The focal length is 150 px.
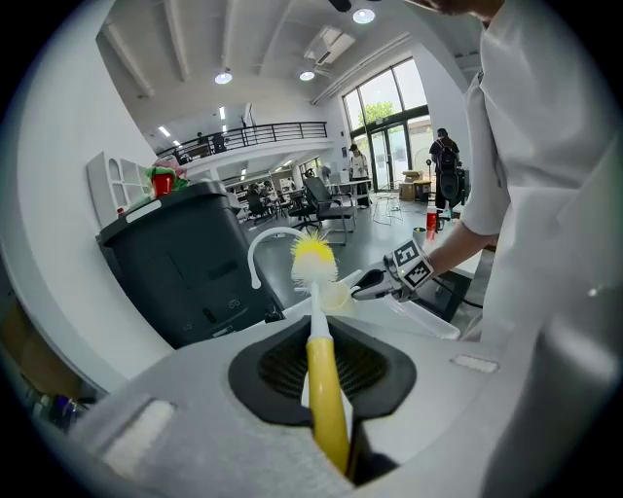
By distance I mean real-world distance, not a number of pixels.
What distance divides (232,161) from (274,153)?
1.60 meters

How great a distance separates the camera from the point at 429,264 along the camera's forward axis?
0.27 metres

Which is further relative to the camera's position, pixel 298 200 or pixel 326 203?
pixel 298 200

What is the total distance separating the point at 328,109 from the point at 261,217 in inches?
211.66

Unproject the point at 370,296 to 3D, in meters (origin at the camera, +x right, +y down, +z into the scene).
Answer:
(0.134, 0.125, 0.331)

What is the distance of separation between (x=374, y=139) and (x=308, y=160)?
9.256ft

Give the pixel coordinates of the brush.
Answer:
[327, 389]

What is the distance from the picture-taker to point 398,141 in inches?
152.10

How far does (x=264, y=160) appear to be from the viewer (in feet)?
16.77

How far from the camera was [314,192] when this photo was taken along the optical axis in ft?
6.35

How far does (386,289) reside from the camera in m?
0.31

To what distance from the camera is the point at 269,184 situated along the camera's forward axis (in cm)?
528.9

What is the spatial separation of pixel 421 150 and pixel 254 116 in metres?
5.66

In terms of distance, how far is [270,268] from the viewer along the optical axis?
196.0cm

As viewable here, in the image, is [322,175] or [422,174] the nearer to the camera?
[422,174]

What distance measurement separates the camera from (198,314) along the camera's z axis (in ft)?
1.53

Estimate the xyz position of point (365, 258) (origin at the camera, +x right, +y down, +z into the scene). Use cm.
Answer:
(61.3, 16.8, 171.2)

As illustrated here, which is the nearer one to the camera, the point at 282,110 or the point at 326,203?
the point at 326,203
